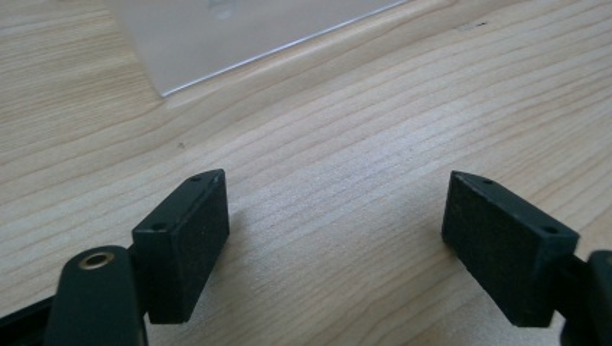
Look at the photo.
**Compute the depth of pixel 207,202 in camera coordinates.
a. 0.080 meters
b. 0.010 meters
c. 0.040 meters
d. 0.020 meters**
a

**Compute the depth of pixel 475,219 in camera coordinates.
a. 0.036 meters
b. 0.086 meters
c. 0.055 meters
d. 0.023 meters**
b

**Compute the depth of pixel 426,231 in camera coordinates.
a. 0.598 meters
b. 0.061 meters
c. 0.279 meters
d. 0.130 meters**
d

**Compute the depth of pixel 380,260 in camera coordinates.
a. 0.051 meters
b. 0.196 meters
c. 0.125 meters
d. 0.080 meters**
c

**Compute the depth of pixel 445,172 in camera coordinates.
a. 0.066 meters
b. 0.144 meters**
b

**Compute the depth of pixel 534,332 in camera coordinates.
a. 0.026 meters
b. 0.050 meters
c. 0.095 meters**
c

